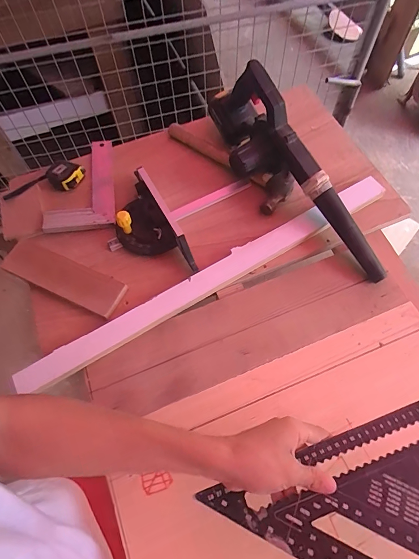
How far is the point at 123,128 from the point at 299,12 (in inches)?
27.27

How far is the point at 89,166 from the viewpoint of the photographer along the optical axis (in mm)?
774

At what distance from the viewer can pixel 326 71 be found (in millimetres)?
1321

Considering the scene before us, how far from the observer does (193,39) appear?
3.511 feet

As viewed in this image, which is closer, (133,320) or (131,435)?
(131,435)

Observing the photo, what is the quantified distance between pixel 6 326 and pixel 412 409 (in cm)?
175.4

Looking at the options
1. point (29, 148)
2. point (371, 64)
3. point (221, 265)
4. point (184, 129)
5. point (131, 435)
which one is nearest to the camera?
point (131, 435)

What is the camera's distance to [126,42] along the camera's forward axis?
1.014 metres

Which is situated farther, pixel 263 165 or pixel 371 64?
pixel 371 64

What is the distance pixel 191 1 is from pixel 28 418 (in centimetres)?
117.5

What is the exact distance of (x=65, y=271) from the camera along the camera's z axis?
659 mm

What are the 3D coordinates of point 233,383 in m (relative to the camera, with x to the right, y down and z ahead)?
(0.039, 0.169, 0.557)

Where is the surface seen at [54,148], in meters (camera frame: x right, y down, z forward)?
(-0.599, -0.504, 1.326)

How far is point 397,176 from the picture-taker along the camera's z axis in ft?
6.108

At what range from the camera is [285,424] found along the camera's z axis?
0.397m

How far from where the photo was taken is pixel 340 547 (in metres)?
0.361

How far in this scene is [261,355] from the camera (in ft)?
1.887

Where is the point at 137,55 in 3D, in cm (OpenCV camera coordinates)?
(-21.5, -66.8, 102.8)

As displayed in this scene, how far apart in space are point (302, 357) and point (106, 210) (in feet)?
1.791

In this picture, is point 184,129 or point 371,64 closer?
point 184,129

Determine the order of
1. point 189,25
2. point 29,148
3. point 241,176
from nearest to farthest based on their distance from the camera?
1. point 241,176
2. point 189,25
3. point 29,148

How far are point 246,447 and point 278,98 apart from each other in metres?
0.559

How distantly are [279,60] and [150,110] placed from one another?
495 mm
